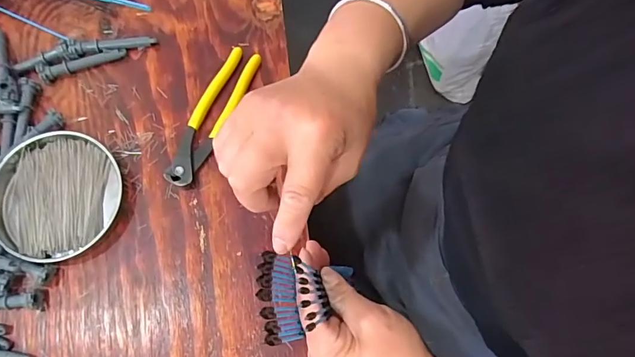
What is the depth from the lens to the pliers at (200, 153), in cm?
46.1
